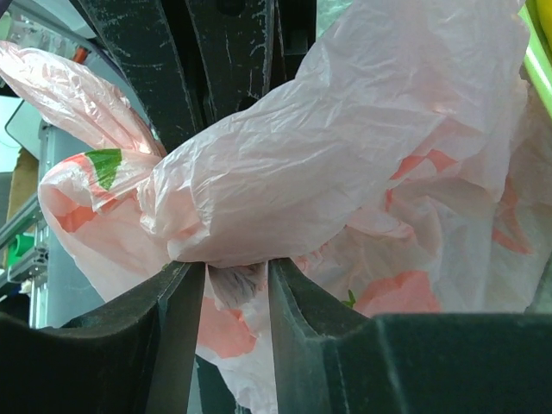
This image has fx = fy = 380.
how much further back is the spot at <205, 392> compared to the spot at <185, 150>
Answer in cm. 26.3 cm.
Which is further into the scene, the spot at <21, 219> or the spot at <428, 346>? The spot at <21, 219>.
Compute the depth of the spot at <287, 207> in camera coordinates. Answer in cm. 10.3 cm.
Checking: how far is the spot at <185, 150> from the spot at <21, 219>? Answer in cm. 82.1 cm.
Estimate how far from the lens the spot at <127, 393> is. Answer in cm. 5.9 cm.
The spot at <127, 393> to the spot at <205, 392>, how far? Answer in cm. 34.4 cm.
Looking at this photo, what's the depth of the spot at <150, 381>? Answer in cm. 6.9 cm.
